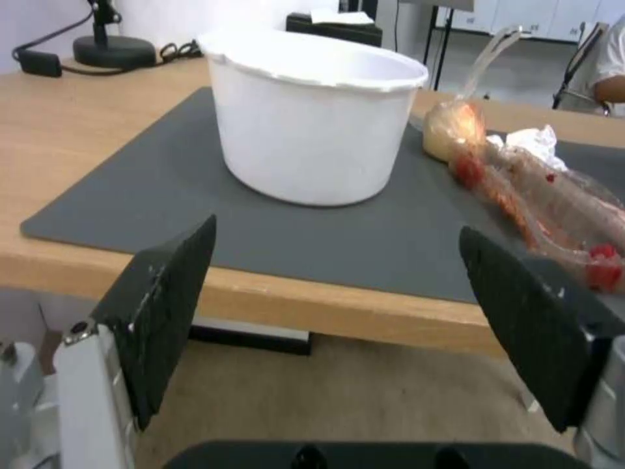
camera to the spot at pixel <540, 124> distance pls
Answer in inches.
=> about 26.1in
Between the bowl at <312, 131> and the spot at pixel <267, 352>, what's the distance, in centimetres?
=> about 102.7cm
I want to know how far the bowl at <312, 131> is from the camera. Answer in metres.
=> about 0.259m
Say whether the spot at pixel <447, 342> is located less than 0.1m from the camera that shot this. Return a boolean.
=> false
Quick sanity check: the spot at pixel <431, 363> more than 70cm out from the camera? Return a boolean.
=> true
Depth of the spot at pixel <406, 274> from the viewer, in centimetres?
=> about 24.8cm
